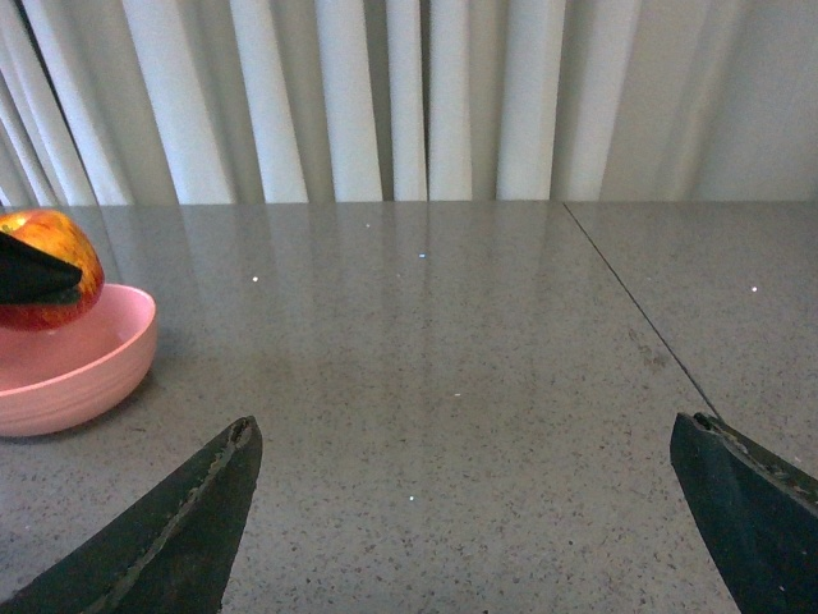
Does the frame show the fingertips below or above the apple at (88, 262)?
below
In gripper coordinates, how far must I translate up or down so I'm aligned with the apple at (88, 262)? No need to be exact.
down 5 centimetres
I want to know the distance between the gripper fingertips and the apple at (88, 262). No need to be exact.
27 centimetres
